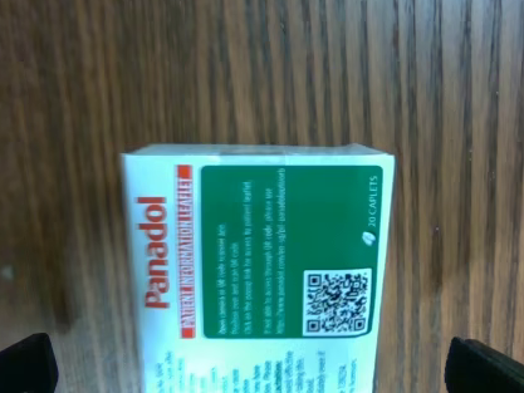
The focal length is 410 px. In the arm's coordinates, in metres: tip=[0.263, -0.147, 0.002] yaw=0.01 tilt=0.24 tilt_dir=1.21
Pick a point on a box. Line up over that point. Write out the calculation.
Box: at (258, 219)
Going straight down, the gripper lands at: (260, 355)
Offset right in the image ~ -0.001 m
Offset up in the image ~ 0.035 m
Image right, in the arm's axes = (cos(yaw), sin(yaw)) = (cos(0.01), sin(0.01)) = (1.000, 0.010)
Image up, in the arm's axes = (-sin(yaw), cos(yaw)) = (-0.010, 1.000)
Move = offset right * image right + offset up * image up = -0.001 * (1.000, 0.010) + 0.035 * (-0.010, 1.000) = (-0.001, 0.035) m
Target = tip + move = (0.263, -0.147) + (-0.001, 0.035) = (0.262, -0.112) m
Distance to move = sqrt((-0.001)**2 + 0.035**2) = 0.035 m
Lined up already (within 0.02 m)? 0.035 >= 0.02, so no
